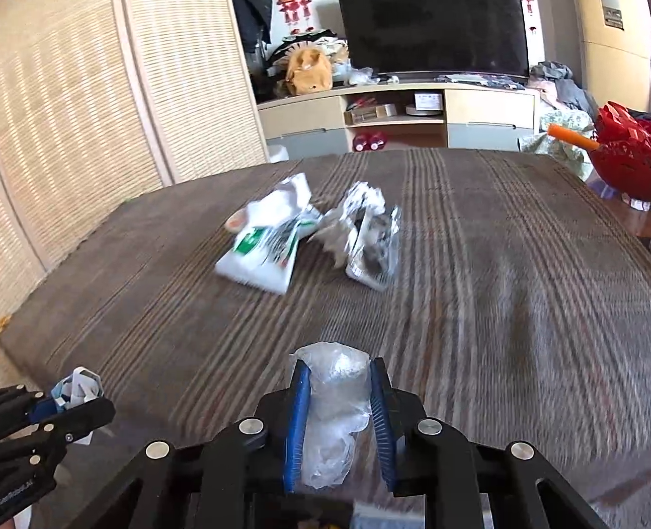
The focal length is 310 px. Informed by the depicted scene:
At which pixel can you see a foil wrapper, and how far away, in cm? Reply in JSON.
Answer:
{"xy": [372, 254], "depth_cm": 24.4}

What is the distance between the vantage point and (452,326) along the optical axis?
190 mm

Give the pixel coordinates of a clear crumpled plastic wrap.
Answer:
(336, 400)

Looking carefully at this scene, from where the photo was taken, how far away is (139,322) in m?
0.259

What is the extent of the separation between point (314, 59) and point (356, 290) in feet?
5.267

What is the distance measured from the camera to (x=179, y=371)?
0.202 meters

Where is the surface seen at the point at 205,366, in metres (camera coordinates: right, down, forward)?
(-0.087, 0.071, 0.202)

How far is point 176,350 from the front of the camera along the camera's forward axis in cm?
22.0

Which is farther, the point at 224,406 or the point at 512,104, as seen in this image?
the point at 512,104

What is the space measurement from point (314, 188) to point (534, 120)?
4.585 ft

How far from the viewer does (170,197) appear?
59.6 cm

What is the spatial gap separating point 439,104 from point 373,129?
0.390m

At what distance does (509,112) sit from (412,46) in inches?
27.12

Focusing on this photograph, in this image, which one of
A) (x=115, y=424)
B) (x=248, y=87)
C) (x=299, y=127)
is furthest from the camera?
(x=299, y=127)

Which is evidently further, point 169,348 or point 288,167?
point 288,167

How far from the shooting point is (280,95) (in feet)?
4.998

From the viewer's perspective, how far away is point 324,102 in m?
1.422

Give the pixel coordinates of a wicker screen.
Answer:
[60,139]

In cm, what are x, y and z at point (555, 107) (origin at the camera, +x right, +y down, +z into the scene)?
(116.7, -85.7, 112.2)

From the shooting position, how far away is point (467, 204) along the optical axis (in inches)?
12.77
